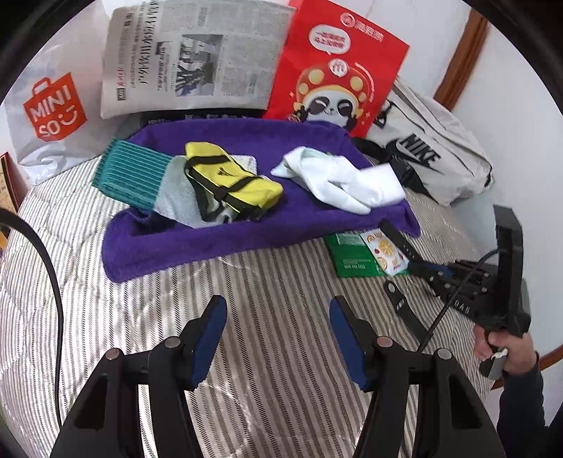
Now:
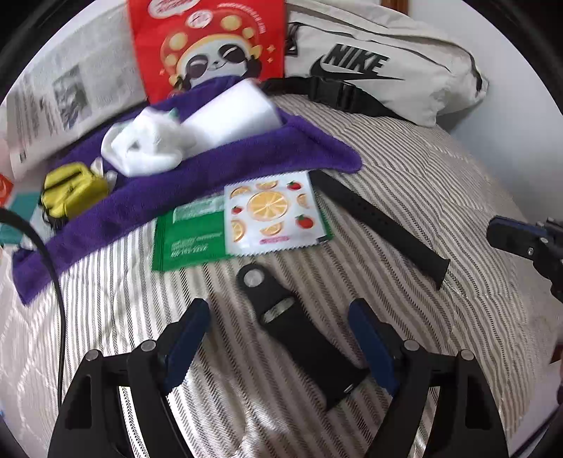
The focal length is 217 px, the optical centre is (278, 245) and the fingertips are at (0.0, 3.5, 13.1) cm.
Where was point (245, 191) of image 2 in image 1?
[375, 237]
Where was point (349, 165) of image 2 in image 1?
[414, 233]
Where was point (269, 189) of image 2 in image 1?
[381, 237]
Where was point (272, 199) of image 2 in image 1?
[385, 244]
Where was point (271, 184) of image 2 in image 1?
[379, 233]
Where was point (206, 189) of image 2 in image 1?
[359, 228]
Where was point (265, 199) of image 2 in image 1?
[384, 244]
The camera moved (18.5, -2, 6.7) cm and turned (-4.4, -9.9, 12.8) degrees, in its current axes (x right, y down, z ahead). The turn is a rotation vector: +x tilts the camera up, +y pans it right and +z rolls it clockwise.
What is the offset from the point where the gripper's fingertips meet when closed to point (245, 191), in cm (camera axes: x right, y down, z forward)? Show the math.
In image 1: (375, 237)
Lens distortion: too large to triangulate
Depth ~ 16.0 cm
Right of the camera = (x - centre x) * depth / focal length = (245 - 278) * 16.0 / 217 = -2.4 cm
Down from the camera = (y - centre y) * depth / focal length = (191 - 245) * 16.0 / 217 = -4.0 cm
From the fingertips = (right, down, depth) - fingertips = (-2.4, -4.0, 16.0) - (0.0, 3.5, 13.1) = (-2.4, -7.5, 2.9) cm
Between the fingers? no
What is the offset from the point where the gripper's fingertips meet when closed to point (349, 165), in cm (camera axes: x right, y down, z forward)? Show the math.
In image 1: (414, 233)
Lens distortion: too large to triangulate
Depth ~ 17.5 cm
Right of the camera ~ 6.3 cm
Down from the camera ~ -7.1 cm
From the fingertips = (right, down, depth) - fingertips = (6.3, -7.1, 17.5) - (0.0, 3.5, 13.1) = (6.3, -10.6, 4.4) cm
Between the fingers? no
